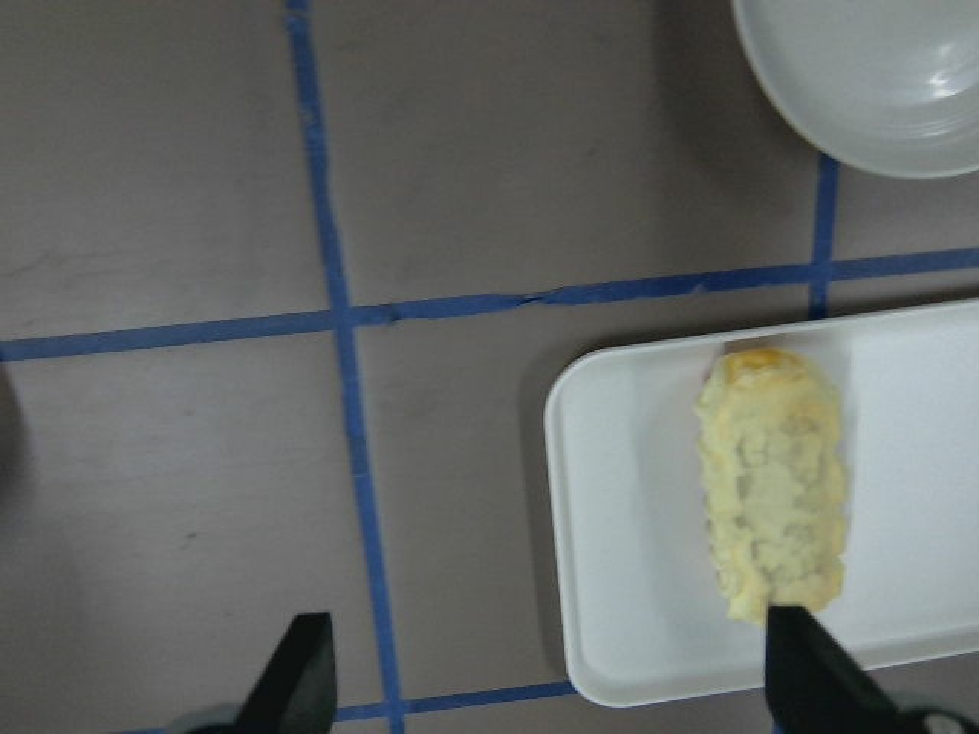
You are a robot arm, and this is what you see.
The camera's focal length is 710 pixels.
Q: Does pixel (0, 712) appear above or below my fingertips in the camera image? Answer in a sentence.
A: In the camera image, pixel (0, 712) is below the fingertips.
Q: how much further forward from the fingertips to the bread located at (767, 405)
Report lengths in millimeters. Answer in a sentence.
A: To be level with the bread located at (767, 405), the gripper must still advance 173 millimeters.
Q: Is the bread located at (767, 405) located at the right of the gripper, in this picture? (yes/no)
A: Yes
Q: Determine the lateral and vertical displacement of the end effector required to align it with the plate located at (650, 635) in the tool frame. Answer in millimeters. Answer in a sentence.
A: The sideways and vertical offset from the gripper's axis to the plate located at (650, 635) is 79 millimeters to the right and 122 millimeters down.
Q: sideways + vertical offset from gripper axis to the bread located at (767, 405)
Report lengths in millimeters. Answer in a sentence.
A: The alignment correction needed for the bread located at (767, 405) in the gripper's own frame is 115 millimeters to the right and 24 millimeters up.
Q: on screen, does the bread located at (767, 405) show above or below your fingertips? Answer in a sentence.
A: In the picture, the bread located at (767, 405) is above the fingertips.
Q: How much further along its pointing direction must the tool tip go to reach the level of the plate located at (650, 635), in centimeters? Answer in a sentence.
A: Moving straight along its axis, the tool tip reaches the level of the plate located at (650, 635) after 24.4 centimeters.
